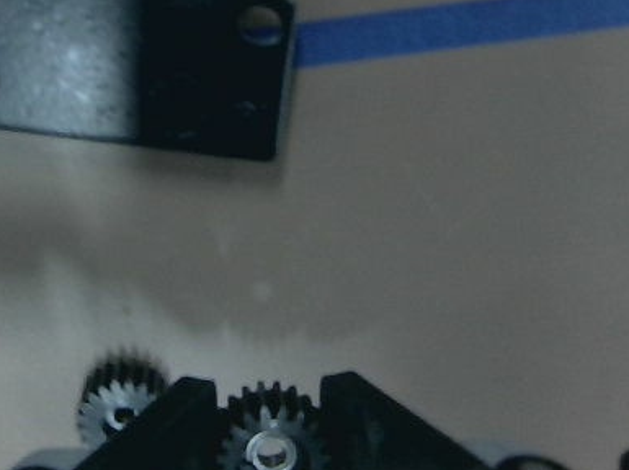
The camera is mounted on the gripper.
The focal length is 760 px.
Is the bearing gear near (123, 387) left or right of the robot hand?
left
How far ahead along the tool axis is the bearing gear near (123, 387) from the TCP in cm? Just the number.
1.3
